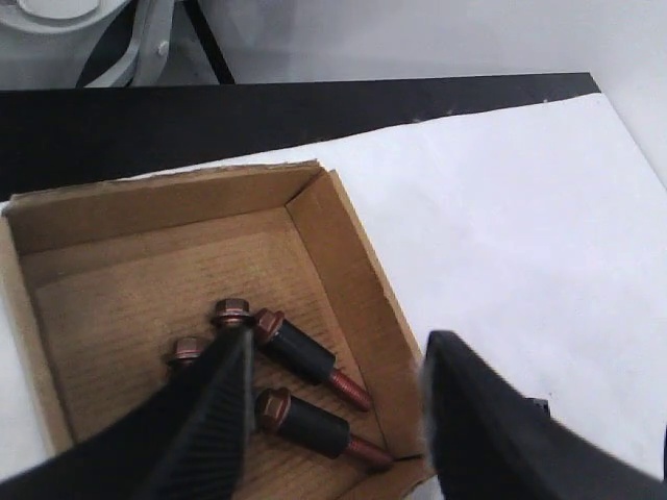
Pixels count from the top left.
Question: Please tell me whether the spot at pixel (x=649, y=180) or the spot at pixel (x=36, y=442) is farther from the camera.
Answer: the spot at pixel (x=649, y=180)

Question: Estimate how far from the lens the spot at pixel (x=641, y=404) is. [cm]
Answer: 40.8 centimeters

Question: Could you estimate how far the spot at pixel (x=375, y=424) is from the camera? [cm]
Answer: 26.5 centimeters

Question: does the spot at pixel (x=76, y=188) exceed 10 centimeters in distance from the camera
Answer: yes

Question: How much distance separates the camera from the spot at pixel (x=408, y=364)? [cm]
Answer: 25.0 centimeters

